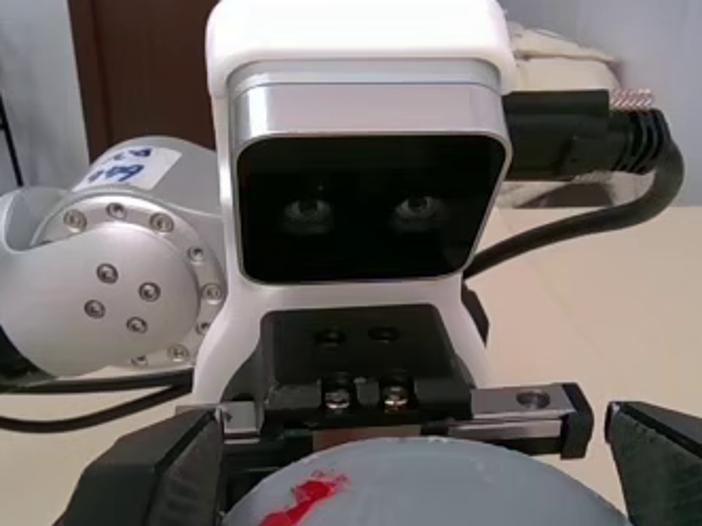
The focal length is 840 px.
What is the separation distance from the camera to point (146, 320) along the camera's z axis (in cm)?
24.0

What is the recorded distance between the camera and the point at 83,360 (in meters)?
0.248

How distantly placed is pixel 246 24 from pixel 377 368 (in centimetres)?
6.0

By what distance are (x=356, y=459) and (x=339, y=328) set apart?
0.061m

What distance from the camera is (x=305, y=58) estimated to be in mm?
124

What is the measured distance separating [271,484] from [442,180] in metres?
0.061

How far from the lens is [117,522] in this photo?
6.8cm

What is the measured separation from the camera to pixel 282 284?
15.6 cm

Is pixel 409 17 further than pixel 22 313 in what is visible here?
No

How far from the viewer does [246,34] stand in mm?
123

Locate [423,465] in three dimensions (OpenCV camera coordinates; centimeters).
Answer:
(0.8, 2.3, 9.4)

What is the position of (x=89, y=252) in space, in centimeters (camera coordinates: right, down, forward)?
(-7.2, -0.3, 23.1)

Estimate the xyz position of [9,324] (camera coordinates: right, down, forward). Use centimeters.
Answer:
(-9.8, 1.8, 23.8)

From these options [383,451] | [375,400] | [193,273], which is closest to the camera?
[383,451]

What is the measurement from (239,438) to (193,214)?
11.0cm

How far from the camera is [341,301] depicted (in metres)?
0.161

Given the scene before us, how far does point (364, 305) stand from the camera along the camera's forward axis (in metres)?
0.164

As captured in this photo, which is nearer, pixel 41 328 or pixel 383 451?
pixel 383 451

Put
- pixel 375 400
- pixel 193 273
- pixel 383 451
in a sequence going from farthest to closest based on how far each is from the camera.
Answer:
pixel 193 273, pixel 375 400, pixel 383 451

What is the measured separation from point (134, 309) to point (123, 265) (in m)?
0.014

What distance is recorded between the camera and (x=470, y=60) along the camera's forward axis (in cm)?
12.9

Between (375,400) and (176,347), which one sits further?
(176,347)
